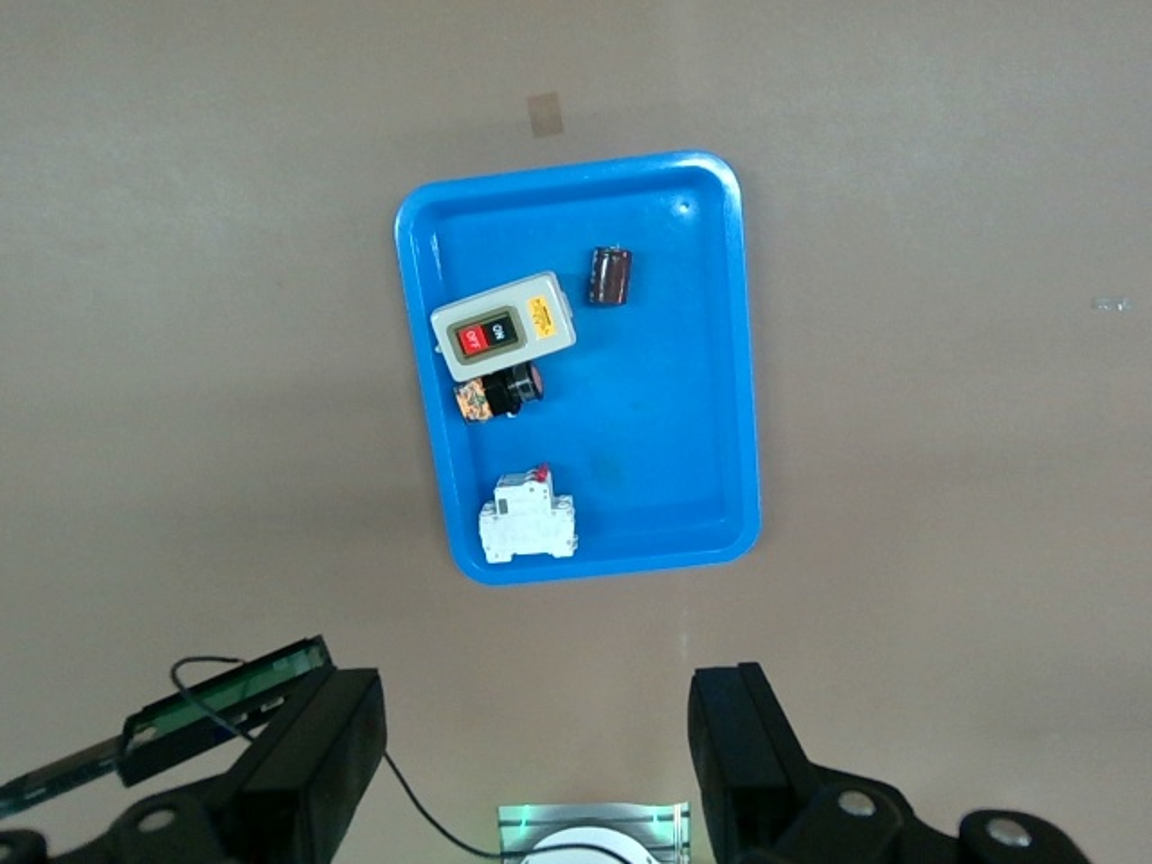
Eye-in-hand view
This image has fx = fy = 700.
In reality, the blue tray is 26.2cm wide.
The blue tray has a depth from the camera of 59.3cm.
